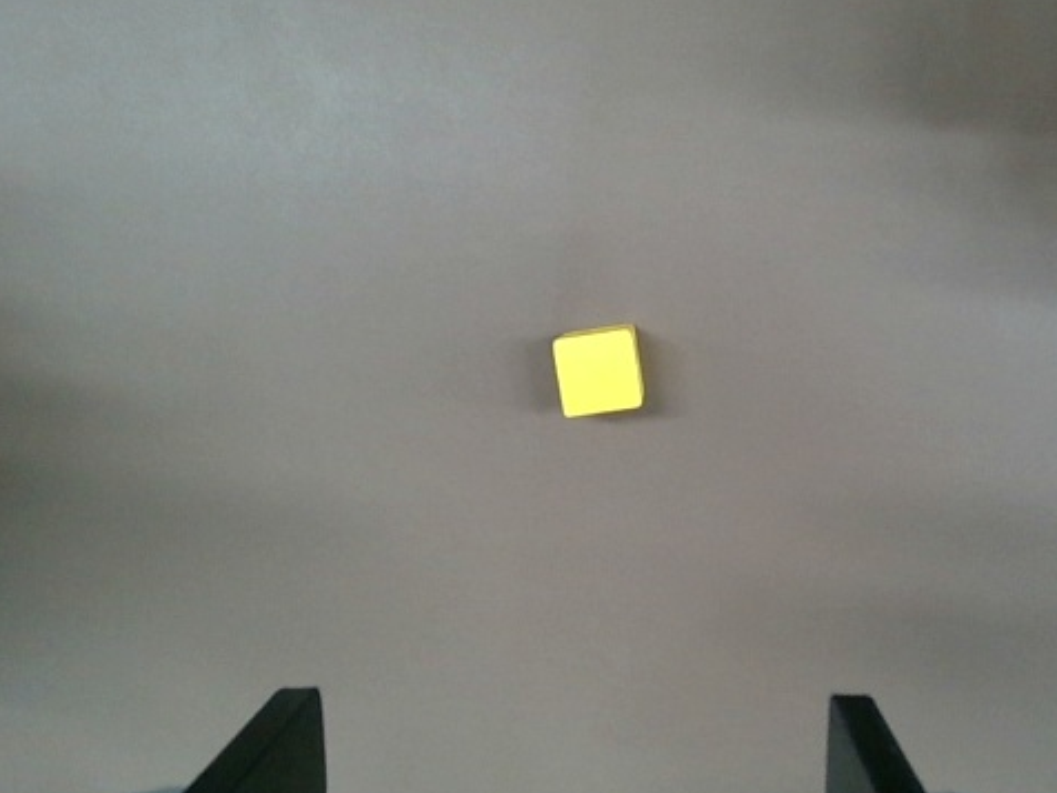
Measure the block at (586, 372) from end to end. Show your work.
Physical size ≈ 5.1 cm
Opposite edges: (558, 376), (640, 365)
Size in the image = sqrt((640 - 558)^2 + (376 - 365)^2) = 83 px
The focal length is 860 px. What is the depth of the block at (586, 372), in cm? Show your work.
Depth = focal length * physical size / size in the image = 860 * 5.1 / 83 = 52.8 cm
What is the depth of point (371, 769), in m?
0.641
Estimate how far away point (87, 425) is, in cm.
60.5
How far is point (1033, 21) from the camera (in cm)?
53.4
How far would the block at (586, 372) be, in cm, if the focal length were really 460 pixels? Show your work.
Depth = focal length * physical size / size in the image = 460 * 5.1 / 83 = 28.3 cm
